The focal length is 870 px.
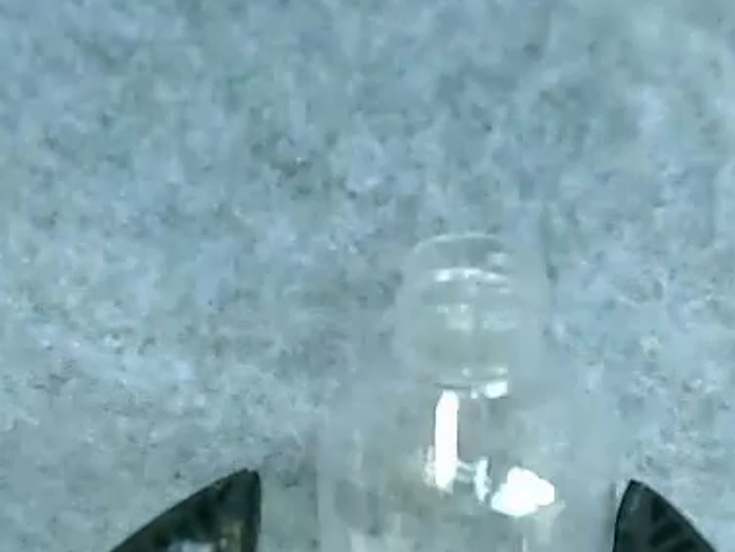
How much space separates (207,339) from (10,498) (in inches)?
2.04

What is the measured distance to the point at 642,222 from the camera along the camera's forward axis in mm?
127

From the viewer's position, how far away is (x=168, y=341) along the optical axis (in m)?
0.141

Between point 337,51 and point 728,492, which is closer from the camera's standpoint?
point 337,51

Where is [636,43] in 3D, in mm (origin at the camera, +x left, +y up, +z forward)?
(-35, 30, 118)

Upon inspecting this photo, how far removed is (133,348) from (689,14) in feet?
0.311

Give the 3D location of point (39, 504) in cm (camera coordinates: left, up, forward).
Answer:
(6.0, -4.2, 15.6)

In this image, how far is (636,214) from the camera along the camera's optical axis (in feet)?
0.416

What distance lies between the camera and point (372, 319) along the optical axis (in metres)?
0.136

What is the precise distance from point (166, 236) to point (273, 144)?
0.074ft

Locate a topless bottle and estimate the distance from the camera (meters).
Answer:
(467,453), 0.132 meters

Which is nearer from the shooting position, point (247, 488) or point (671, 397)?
point (247, 488)

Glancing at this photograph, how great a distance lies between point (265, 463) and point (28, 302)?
4.7cm

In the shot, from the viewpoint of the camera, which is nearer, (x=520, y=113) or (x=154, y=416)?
(x=520, y=113)

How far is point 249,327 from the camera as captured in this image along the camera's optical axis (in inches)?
5.46

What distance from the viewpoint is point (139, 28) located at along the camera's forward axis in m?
0.122

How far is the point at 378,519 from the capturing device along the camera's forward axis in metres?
0.138

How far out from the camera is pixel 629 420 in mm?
138
